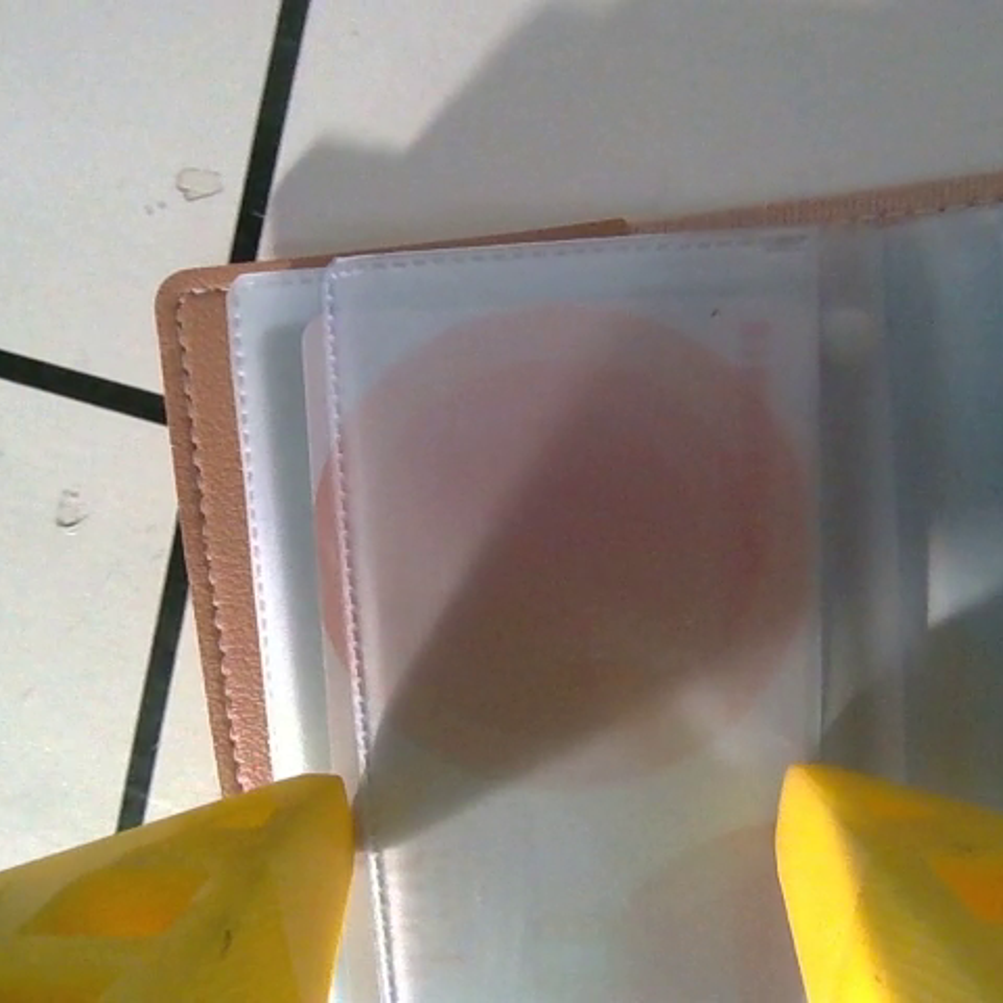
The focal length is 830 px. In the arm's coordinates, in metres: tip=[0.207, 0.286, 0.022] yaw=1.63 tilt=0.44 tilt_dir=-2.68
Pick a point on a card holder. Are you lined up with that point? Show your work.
Card holder: at (210, 523)
Where the gripper would land: (561, 813)
Offset right in the image ~ -0.048 m
Offset up in the image ~ 0.033 m
Image right, in the arm's axes = (cos(yaw), sin(yaw)) = (cos(1.63), sin(1.63)) = (-0.059, 0.998)
Image up, in the arm's axes = (-sin(yaw), cos(yaw)) = (-0.998, -0.059)
Move = offset right * image right + offset up * image up = -0.048 * (-0.059, 0.998) + 0.033 * (-0.998, -0.059) = (-0.030, -0.050) m
Goal = tip + move = (0.207, 0.286) + (-0.030, -0.050) = (0.177, 0.236) m
Distance to move = sqrt((-0.030)**2 + (-0.050)**2) = 0.058 m
Lined up (within 0.02 m)? 0.058 >= 0.02, so no
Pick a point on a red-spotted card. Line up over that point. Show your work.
Red-spotted card: at (565, 544)
Where the gripper would land: (561, 813)
Offset right in the image ~ 0.002 m
Offset up in the image ~ 0.032 m
Image right, in the arm's axes = (cos(yaw), sin(yaw)) = (cos(1.63), sin(1.63)) = (-0.059, 0.998)
Image up, in the arm's axes = (-sin(yaw), cos(yaw)) = (-0.998, -0.059)
Move = offset right * image right + offset up * image up = 0.002 * (-0.059, 0.998) + 0.032 * (-0.998, -0.059) = (-0.032, 0.000) m
Goal = tip + move = (0.207, 0.286) + (-0.032, 0.000) = (0.175, 0.286) m
Distance to move = sqrt((-0.032)**2 + 0.000**2) = 0.032 m
Already lined up (within 0.02 m)? 0.032 >= 0.02, so no
